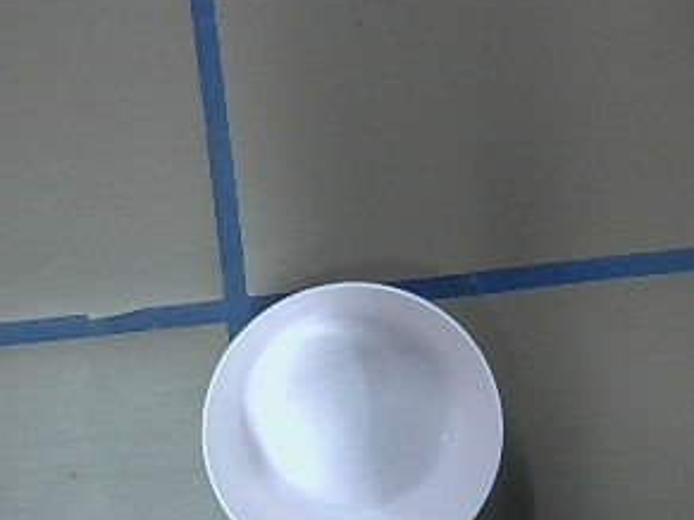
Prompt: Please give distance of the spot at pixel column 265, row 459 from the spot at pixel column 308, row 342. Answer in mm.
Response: 54 millimetres.

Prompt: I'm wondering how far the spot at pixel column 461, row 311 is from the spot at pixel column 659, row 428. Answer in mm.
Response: 101 millimetres.

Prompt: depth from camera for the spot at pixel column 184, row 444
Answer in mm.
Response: 476 millimetres.

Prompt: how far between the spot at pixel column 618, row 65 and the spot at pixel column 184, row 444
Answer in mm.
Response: 246 millimetres.

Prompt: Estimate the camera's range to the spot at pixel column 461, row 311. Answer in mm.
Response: 475 millimetres.

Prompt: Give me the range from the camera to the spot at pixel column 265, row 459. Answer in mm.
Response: 470 millimetres.

